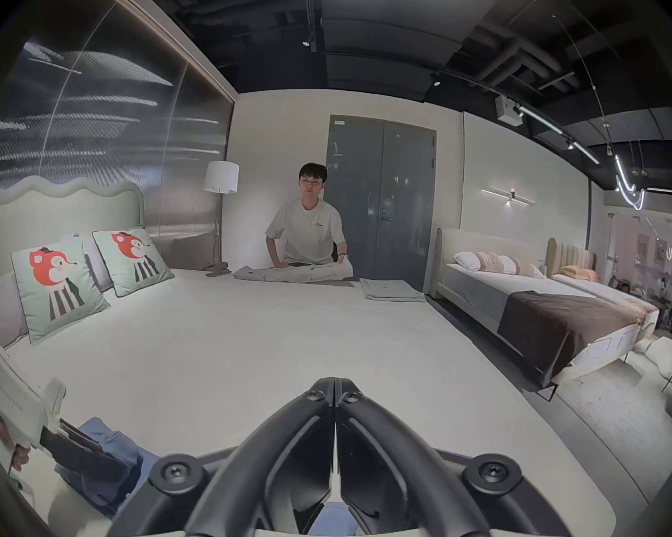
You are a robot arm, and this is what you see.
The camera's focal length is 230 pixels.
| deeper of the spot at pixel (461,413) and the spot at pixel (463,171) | the spot at pixel (463,171) |
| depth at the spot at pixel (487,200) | 2.69m |
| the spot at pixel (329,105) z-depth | 2.51m |
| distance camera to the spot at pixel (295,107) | 2.50m |
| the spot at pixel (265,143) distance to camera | 2.59m |
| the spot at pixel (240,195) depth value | 2.67m |
